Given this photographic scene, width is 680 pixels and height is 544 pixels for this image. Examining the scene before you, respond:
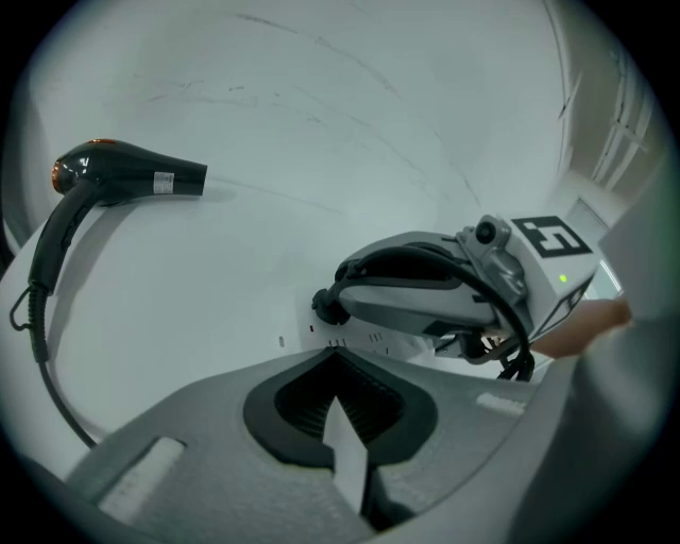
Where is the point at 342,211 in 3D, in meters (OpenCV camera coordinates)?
(0.011, -0.158, 0.416)

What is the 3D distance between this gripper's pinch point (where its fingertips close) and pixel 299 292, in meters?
0.088

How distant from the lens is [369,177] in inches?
14.31

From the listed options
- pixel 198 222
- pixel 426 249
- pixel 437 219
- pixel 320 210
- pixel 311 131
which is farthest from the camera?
pixel 437 219

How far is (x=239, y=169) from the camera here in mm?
255

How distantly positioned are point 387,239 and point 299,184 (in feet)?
0.925

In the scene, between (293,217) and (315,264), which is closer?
(315,264)

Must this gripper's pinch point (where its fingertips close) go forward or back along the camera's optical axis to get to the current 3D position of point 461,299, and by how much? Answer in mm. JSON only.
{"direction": "back", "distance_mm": 27}

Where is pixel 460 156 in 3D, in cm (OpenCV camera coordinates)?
(38.8, -36.2, 37.1)

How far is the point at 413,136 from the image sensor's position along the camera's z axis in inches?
11.92

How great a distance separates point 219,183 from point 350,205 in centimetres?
30.8

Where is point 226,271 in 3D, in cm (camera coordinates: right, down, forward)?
(-11.5, 0.1, 14.6)

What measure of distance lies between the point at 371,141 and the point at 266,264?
339mm

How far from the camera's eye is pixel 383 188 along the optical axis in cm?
39.8

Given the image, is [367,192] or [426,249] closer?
[426,249]

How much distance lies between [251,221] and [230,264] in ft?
0.303

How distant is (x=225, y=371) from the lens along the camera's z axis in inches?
3.61

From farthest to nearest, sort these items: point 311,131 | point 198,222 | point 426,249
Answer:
point 311,131 > point 198,222 > point 426,249

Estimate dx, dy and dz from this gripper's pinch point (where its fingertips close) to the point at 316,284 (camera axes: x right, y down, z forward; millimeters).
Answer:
(-36, -36, 86)

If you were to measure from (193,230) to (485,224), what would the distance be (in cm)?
29.4

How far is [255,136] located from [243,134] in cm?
2.2

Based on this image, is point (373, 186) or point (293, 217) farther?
point (373, 186)

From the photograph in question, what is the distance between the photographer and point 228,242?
0.171 m

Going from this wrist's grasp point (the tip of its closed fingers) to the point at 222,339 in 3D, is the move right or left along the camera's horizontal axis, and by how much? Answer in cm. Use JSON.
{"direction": "left", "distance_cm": 10.0}

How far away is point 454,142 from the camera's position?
13.02 inches

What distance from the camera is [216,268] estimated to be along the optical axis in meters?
0.142

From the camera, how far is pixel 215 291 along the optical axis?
12.7cm
